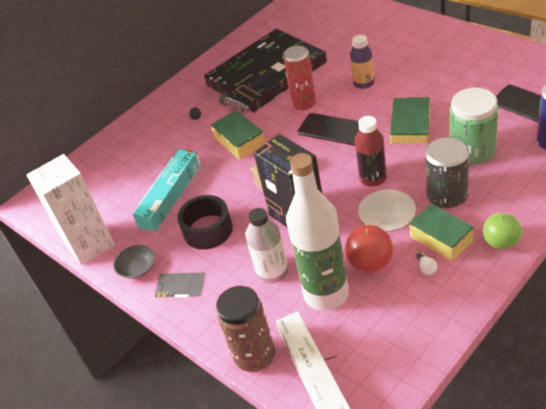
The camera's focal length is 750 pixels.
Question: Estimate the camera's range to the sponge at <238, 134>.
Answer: 1.53 m

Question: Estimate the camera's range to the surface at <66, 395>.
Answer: 1.99 m

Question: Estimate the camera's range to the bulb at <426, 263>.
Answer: 1.23 m

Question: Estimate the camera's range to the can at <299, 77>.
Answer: 1.54 m

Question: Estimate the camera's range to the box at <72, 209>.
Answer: 1.31 m

